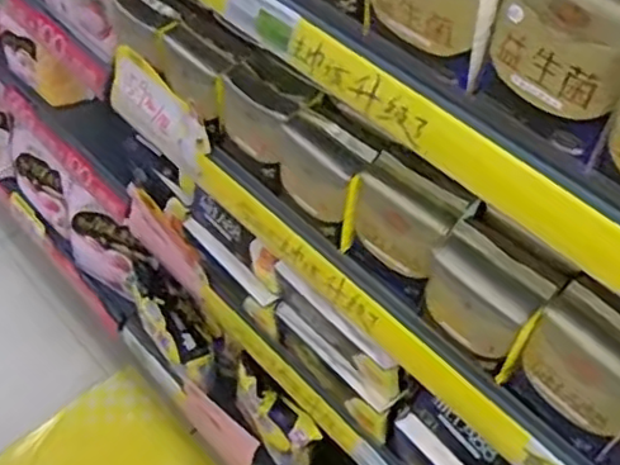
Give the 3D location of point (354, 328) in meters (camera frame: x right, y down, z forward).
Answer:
(0.043, 0.094, 0.738)

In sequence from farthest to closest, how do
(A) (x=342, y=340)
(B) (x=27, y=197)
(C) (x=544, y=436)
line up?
(B) (x=27, y=197)
(A) (x=342, y=340)
(C) (x=544, y=436)

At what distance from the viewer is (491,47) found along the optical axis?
18.13 inches

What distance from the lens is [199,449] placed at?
1311 millimetres

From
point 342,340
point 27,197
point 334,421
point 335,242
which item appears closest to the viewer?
point 335,242

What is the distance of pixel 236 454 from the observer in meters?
1.086

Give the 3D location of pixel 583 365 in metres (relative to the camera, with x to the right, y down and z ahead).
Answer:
(0.198, 0.096, 0.562)

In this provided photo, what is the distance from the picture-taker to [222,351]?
3.804ft

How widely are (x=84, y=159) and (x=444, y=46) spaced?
2.496 ft

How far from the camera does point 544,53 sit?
1.399 ft

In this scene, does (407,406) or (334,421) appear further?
(334,421)

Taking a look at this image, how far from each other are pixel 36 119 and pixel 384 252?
2.384ft

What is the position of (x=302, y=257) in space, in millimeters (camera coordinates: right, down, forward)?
(-8, 25, 745)

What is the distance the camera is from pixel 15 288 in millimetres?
1360

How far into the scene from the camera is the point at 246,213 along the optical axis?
2.593 ft

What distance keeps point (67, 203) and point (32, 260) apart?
8.70 inches

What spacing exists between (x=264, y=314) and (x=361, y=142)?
1.032 feet

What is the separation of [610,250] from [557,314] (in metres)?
0.110

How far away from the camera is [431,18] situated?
1.487 feet

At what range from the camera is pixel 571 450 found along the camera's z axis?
0.626 metres

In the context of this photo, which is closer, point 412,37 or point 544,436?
point 412,37

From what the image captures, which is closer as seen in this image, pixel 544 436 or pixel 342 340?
pixel 544 436

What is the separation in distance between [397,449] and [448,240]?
1.042 ft
